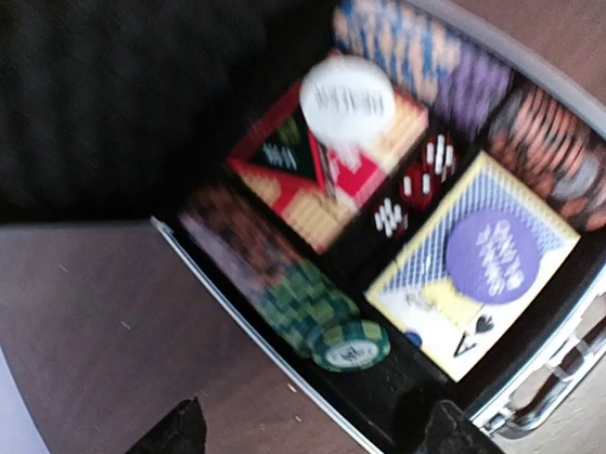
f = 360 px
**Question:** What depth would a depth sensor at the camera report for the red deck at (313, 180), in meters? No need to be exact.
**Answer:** I'd say 0.18 meters.

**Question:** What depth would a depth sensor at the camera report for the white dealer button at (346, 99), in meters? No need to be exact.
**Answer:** Approximately 0.18 meters.

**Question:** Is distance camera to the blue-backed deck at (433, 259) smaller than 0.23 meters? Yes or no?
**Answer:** yes

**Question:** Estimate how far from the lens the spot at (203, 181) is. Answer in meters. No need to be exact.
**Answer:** Its depth is about 0.20 meters.

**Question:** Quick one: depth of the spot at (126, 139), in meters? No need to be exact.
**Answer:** That's 0.16 meters.

